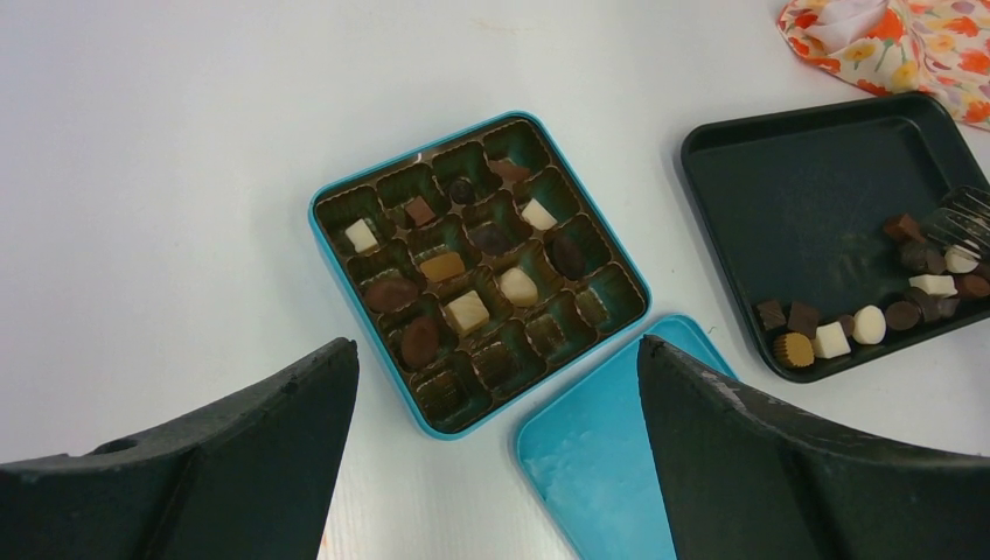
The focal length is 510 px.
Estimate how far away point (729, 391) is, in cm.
9.8
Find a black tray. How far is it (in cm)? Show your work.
Pixel: (802, 175)
Opposite edges: (809, 108), (899, 349)
Apparent size = sqrt((899 - 809)^2 + (349 - 108)^2) = 257 px
Real size ≈ 24.0 cm
Distance = focal length * real size / apparent size = 510 * 24.0 / 257 = 47.6 cm
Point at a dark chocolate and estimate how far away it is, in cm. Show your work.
Pixel: (420, 335)
Opposite edges: (419, 317), (419, 368)
Apparent size = 368 - 317 = 51 px
Real size ≈ 3.4 cm
Distance = focal length * real size / apparent size = 510 * 3.4 / 51 = 34.0 cm
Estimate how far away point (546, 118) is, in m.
0.447
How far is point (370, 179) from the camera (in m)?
0.340
